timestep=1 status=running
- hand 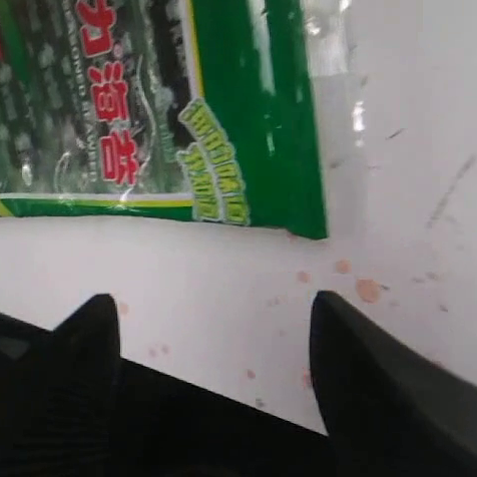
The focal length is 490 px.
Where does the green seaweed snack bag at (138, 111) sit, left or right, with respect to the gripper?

Left

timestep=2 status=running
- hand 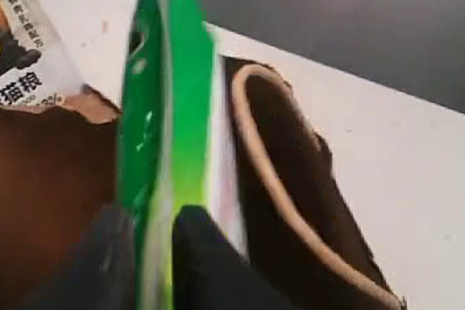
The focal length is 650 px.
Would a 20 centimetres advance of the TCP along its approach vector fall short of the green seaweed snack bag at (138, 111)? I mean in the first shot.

Nope

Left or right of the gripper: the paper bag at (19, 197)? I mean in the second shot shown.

Left

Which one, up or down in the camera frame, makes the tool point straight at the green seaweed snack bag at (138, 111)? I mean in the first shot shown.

Up

